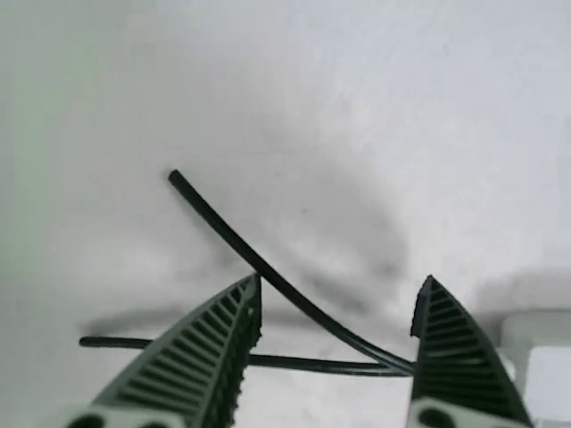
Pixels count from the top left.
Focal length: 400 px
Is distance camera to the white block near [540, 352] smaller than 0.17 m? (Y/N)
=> Y
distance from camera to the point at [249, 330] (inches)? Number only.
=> 4.3
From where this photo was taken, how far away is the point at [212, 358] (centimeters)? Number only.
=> 9.1
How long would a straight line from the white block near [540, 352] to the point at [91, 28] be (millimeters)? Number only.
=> 152
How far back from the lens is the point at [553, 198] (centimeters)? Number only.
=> 11.7
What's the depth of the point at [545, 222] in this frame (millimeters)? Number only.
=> 120
